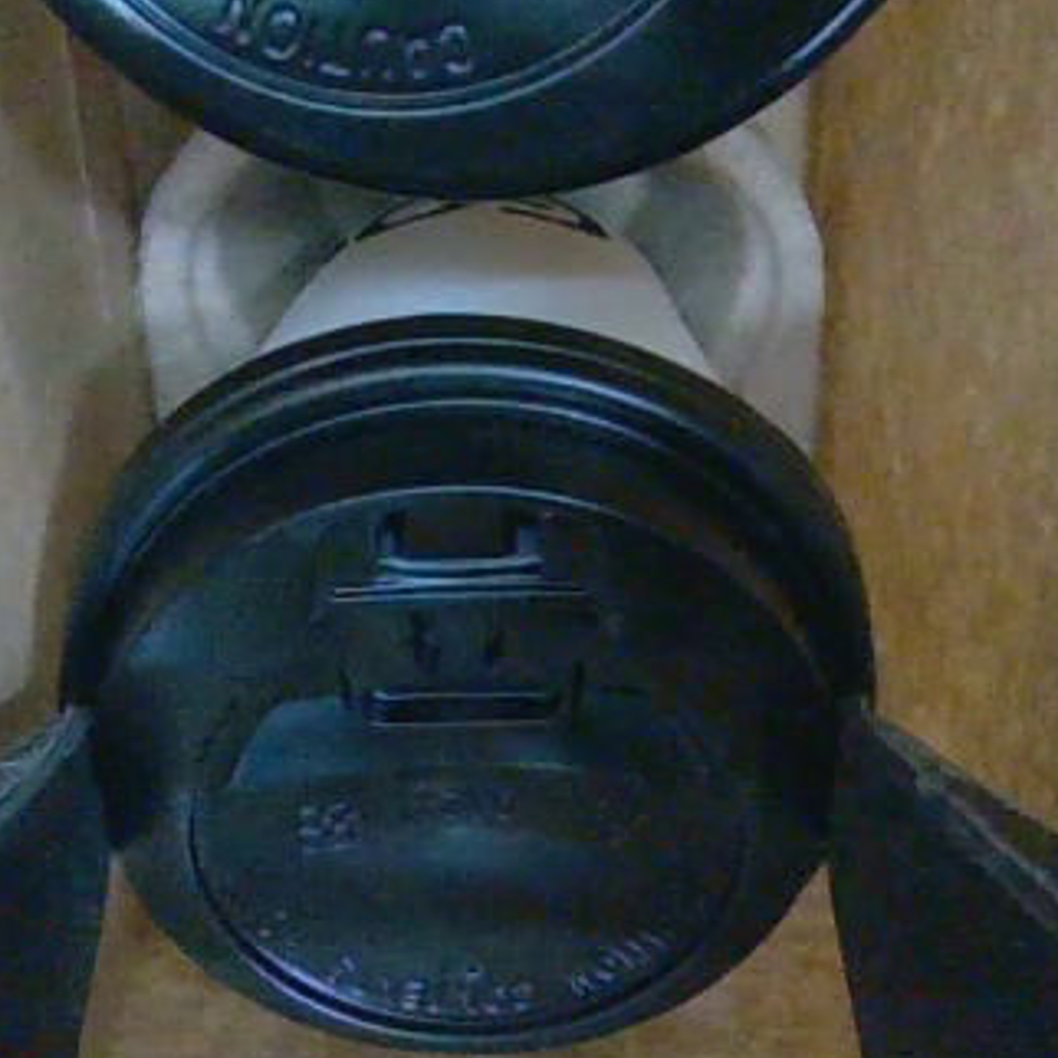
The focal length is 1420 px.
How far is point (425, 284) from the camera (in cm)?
16.3
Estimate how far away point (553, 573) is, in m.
0.134
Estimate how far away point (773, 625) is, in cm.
13.5
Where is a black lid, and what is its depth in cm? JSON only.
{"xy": [468, 629], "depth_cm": 13.6}
